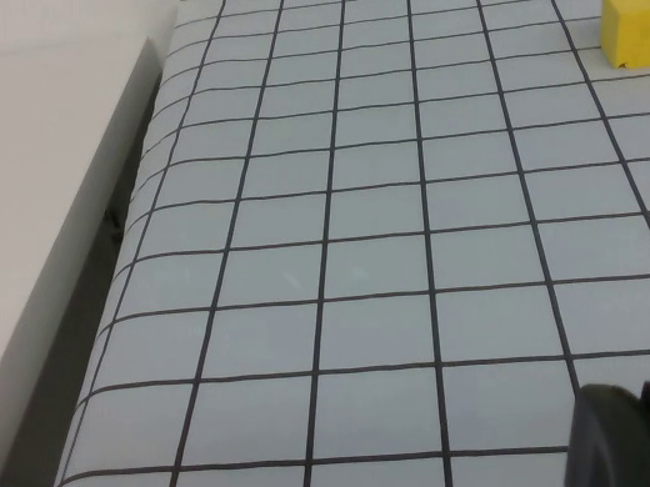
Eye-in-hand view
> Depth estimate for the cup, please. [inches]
No cup visible.
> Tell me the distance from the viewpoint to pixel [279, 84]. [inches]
19.4
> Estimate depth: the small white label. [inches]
Can't see any small white label.
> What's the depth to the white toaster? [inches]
Not in frame.
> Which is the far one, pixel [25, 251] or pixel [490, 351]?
pixel [25, 251]
